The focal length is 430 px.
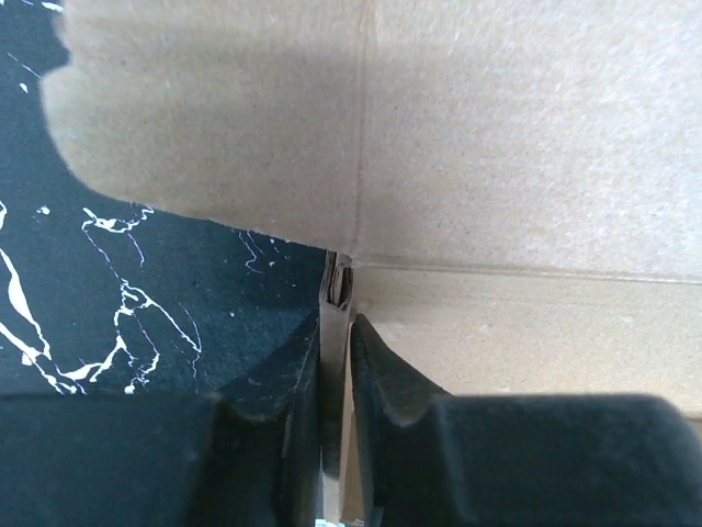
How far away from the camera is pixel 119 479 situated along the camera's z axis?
0.097 ft

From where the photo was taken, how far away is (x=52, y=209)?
139 mm

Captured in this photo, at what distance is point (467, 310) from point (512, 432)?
0.123 m

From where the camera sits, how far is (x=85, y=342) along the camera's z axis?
0.175 meters

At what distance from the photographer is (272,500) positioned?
0.202ft

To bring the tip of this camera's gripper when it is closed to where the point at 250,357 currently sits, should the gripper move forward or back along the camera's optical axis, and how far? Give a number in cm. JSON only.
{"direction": "forward", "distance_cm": 2.5}

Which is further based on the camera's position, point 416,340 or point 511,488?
point 416,340

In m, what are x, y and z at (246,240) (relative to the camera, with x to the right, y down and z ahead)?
(-0.032, -0.008, 0.142)

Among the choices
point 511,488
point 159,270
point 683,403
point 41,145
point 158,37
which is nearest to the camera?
point 511,488

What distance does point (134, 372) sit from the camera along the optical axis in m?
0.184

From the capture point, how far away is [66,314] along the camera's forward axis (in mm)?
167

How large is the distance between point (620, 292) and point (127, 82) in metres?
0.163

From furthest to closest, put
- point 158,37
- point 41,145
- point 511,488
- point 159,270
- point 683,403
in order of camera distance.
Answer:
point 683,403 → point 159,270 → point 41,145 → point 158,37 → point 511,488

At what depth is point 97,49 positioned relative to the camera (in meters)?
0.107

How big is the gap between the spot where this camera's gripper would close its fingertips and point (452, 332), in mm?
42

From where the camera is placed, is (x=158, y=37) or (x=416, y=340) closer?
(x=158, y=37)

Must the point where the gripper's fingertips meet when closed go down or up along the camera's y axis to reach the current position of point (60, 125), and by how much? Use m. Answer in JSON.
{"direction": "up", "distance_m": 0.059}

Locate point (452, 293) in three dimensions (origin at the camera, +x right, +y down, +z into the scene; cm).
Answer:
(3.7, 0.9, 14.7)

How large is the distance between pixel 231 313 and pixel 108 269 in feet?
0.151

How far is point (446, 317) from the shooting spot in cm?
15.3

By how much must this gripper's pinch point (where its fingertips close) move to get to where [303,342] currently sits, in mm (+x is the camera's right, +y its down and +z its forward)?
(-8, 0, -40)

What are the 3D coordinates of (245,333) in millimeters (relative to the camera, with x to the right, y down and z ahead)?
(-38, 26, 167)

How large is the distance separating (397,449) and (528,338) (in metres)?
0.124

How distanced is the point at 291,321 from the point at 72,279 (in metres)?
0.081

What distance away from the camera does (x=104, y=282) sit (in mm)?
156

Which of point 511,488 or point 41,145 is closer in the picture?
point 511,488

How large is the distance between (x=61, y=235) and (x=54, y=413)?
0.445 ft
